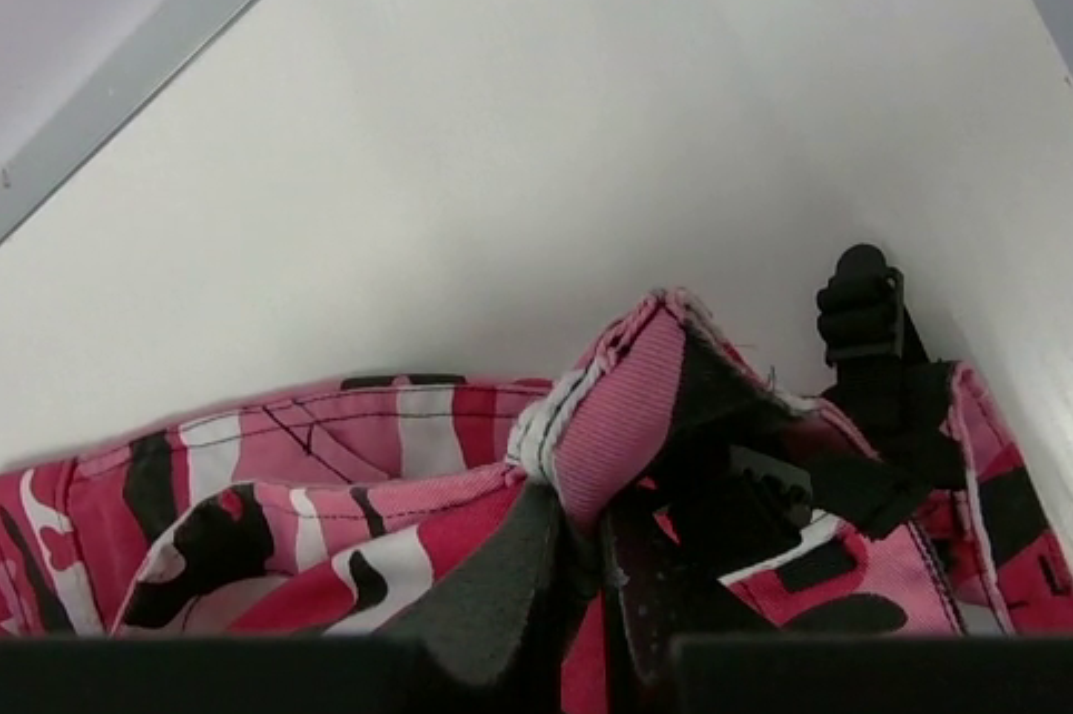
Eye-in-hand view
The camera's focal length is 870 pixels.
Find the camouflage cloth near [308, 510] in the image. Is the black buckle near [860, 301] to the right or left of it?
right
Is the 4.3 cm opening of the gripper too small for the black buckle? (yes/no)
no
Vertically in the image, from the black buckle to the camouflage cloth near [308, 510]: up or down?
down
